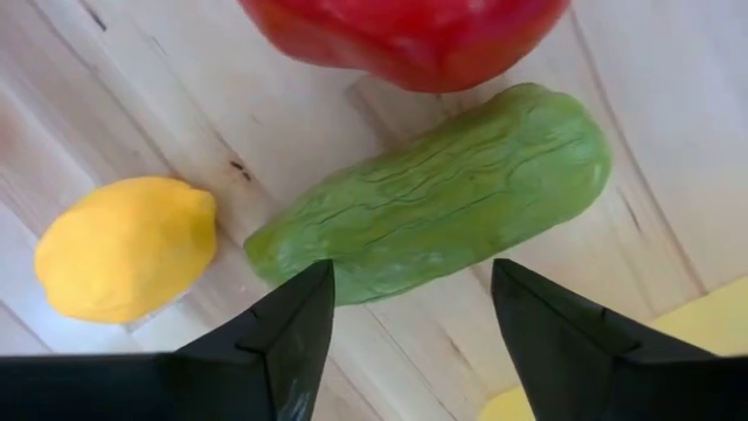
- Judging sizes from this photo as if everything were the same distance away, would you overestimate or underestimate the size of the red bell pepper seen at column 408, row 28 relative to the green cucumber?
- overestimate
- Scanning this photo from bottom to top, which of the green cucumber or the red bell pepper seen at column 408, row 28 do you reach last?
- the red bell pepper
